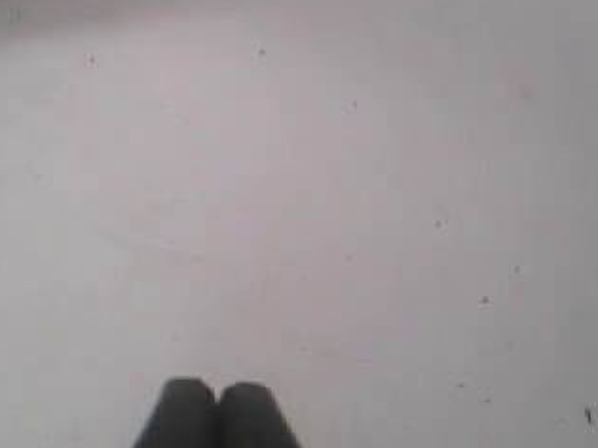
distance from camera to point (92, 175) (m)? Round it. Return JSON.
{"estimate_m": 0.29}
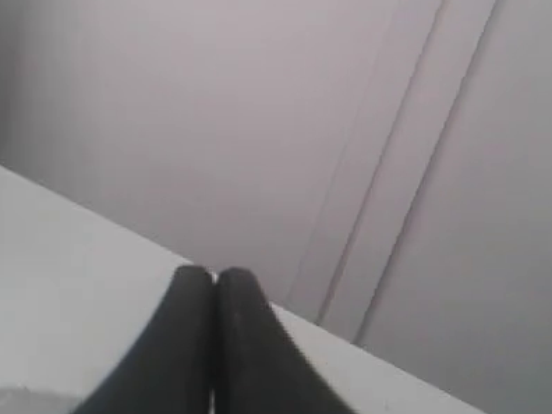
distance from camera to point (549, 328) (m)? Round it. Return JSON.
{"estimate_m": 1.01}
